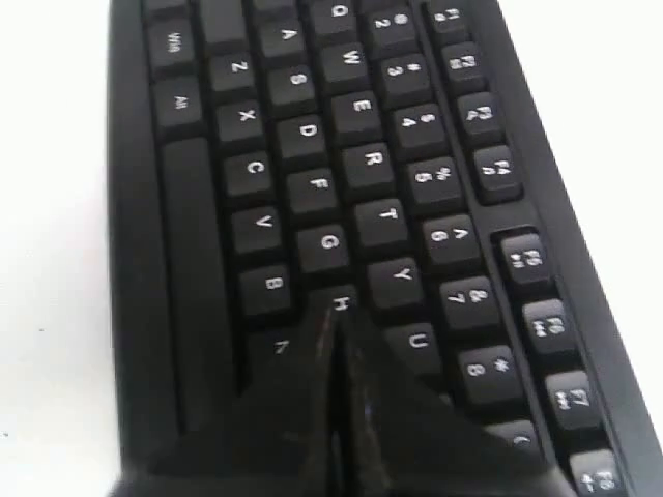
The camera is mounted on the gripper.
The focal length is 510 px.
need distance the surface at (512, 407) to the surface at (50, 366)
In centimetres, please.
14.3 cm

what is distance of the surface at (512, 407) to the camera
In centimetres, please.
13.7 cm

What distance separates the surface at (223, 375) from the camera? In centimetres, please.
14.6 cm

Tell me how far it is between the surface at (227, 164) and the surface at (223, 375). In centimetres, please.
6.6 cm

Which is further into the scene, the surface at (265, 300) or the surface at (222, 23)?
the surface at (222, 23)

